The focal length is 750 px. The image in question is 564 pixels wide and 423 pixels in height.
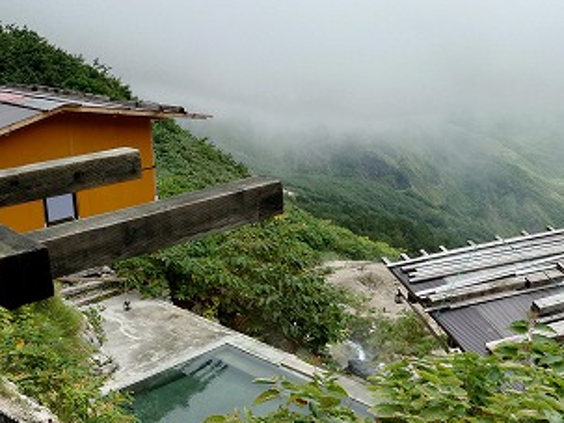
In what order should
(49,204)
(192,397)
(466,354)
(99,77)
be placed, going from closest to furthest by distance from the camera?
(466,354) → (192,397) → (49,204) → (99,77)

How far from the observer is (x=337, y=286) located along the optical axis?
21.1 m

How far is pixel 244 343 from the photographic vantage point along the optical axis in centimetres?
1327

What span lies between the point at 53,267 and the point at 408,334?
15919mm

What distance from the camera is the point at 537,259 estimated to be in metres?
12.8

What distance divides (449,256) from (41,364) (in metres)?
7.24

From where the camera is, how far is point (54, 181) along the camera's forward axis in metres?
3.19

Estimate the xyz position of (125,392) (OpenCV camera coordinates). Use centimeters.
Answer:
(-242, 279, 1130)

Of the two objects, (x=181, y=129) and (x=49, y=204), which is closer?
(x=49, y=204)

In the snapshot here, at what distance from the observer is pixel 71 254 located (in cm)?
215

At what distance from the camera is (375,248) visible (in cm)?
3520

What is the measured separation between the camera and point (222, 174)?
31.8 metres

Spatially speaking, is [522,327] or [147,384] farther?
[147,384]

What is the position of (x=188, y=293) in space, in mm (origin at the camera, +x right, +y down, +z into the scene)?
(-2057, 1809, 16285)

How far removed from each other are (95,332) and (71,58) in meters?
24.7

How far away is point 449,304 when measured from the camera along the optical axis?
11.6 m

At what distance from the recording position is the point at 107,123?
16927mm

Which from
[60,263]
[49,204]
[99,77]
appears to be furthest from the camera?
[99,77]

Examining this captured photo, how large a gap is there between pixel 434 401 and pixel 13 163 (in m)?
13.5

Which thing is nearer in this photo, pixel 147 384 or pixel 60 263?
pixel 60 263

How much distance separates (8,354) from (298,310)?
331 inches

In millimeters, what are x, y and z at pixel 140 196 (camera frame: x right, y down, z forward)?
(-3447, -352, 18053)

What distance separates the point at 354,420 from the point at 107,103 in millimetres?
13836
